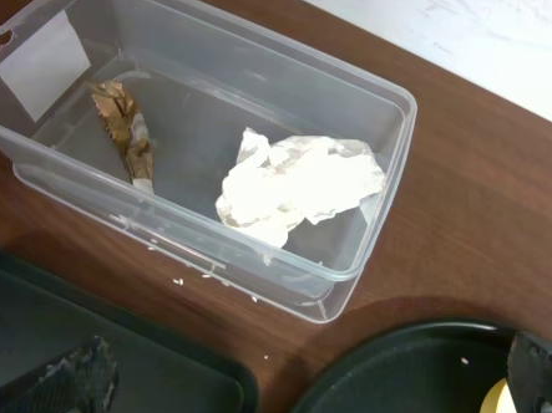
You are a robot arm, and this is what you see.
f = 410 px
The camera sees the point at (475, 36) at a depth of 46.4 centimetres.
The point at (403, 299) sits 36.6 centimetres from the camera.
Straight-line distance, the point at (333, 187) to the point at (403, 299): 12.7 centimetres.
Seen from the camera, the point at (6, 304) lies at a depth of 33.4 centimetres.
